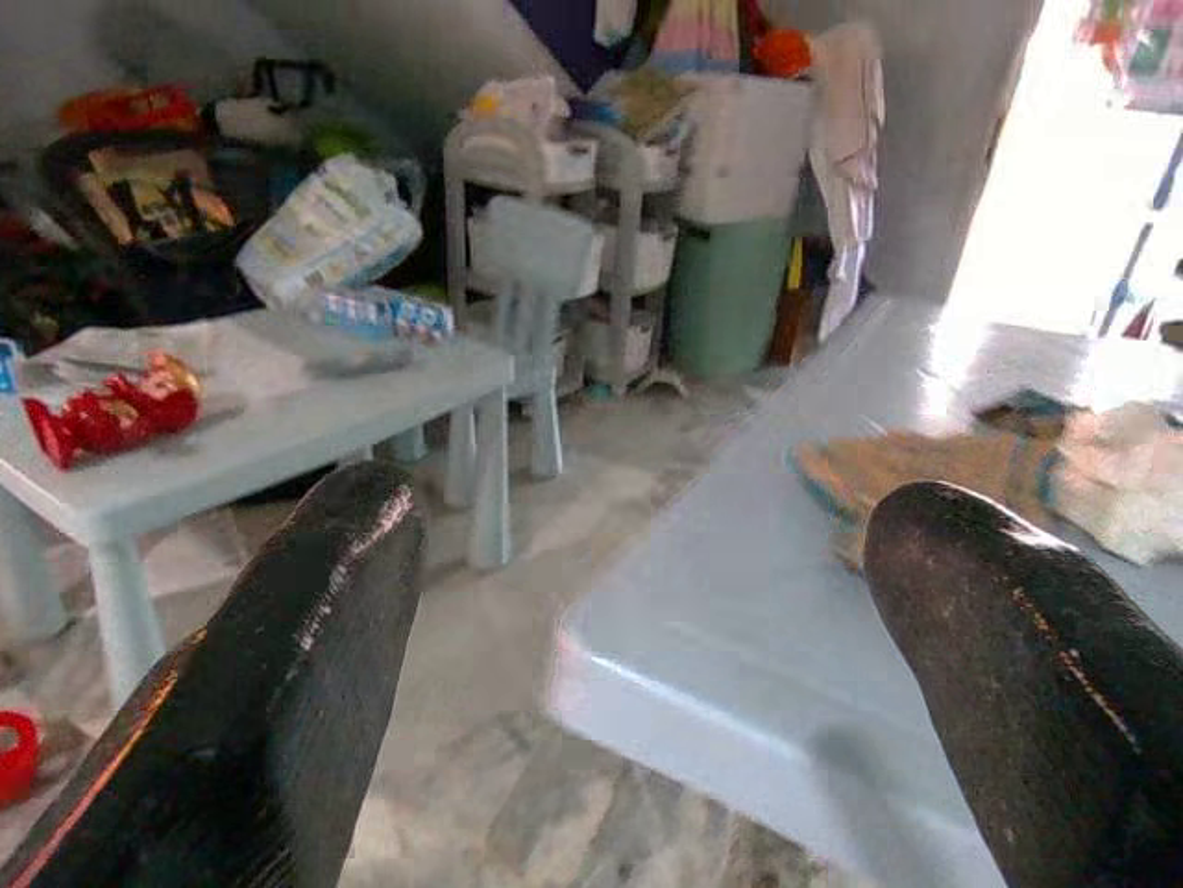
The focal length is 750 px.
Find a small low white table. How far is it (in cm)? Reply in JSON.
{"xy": [243, 415], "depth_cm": 100.9}
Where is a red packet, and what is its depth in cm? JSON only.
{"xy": [102, 411], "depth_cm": 87.3}
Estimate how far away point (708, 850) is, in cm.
99.3
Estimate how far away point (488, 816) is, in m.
1.01
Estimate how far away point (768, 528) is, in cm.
37.3
